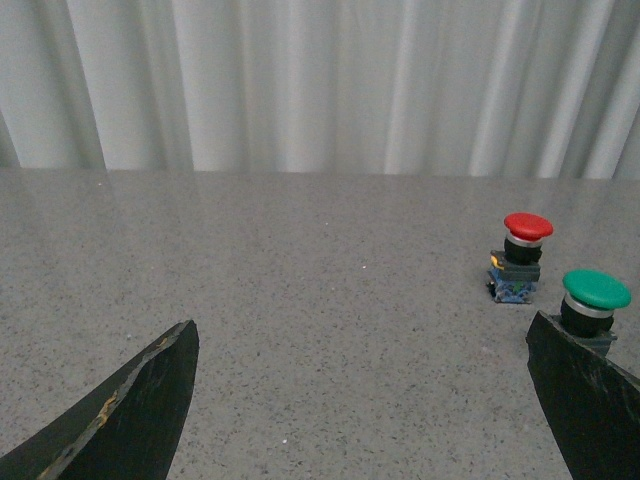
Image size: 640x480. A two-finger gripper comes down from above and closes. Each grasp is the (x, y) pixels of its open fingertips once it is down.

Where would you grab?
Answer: [[535, 301], [634, 339]]

